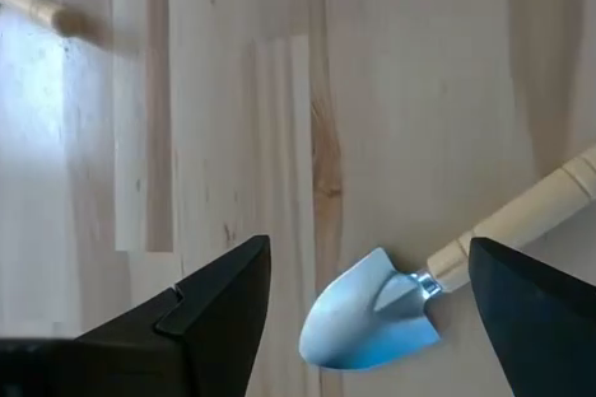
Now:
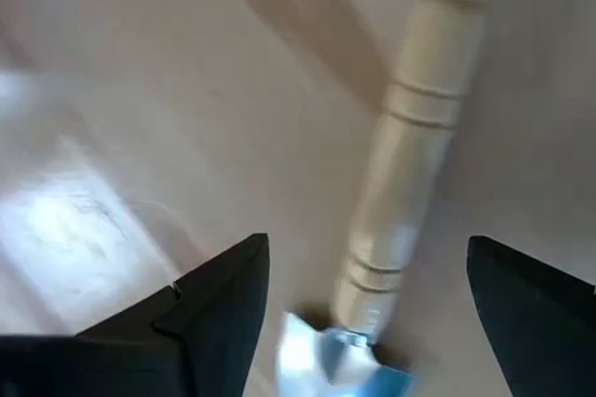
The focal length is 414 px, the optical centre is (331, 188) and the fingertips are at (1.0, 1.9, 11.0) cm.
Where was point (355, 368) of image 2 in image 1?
[403, 311]
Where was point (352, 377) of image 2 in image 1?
[393, 316]
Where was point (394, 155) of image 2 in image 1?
[551, 192]
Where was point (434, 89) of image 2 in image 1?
out of view
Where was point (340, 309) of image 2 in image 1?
[433, 261]
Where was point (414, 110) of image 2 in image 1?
[583, 177]
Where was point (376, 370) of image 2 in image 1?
[415, 318]
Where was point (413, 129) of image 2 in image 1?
[575, 185]
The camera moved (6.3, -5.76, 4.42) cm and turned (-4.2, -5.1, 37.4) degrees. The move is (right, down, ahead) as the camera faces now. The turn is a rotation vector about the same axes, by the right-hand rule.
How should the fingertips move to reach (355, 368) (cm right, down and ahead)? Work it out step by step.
Match in image 1: (403, 311)
Lens distortion: small
With the camera's turn undone = (403, 311) rotated by (4.2, 5.1, -37.4) degrees = (490, 202)
Shift in y = 202 - 368 = -166 px
Pixels from centre = 202 - 188 = 14 px
Depth = (focal length * move down - pixels from centre * move ahead) / shift = (414 * (-5.76) - 14 * 4.42) / (-166) = (-2384.64 - 61.88) / (-166) = -2446.52 / (-166) = 14.7 cm
Right of the camera = (x - centre x) * depth / focal length = (355 - 331) * 14.7 / 414 = 0.9 cm
Down from the camera = (y - centre y) * depth / focal length = (368 - 188) * 14.7 / 414 = 6.4 cm
From the fingertips = (right, down, depth) - fingertips = (0.9, 6.4, 14.7) - (1.0, 1.9, 11.0) = (-0.1, 4.5, 3.7) cm
If I closed now, would that point be between the fingertips? no
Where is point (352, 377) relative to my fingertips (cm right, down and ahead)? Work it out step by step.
Match in image 1: (393, 316)
Lens distortion: small
With the camera's turn undone = (393, 316) rotated by (4.2, 5.1, -37.4) degrees = (484, 212)
Shift in y = 212 - 377 = -165 px
Pixels from centre = 212 - 188 = 24 px
Depth = (focal length * move down - pixels from centre * move ahead) / shift = (414 * (-5.76) - 24 * 4.42) / (-165) = (-2384.64 - 106.08) / (-165) = -2490.72 / (-165) = 15.1 cm
Right of the camera = (x - centre x) * depth / focal length = (352 - 331) * 15.1 / 414 = 0.8 cm
Down from the camera = (y - centre y) * depth / focal length = (377 - 188) * 15.1 / 414 = 6.9 cm
From the fingertips = (right, down, depth) - fingertips = (0.8, 6.9, 15.1) - (1.0, 1.9, 11.0) = (-0.2, 5.0, 4.1) cm
If I closed now, would that point be between the fingertips? no
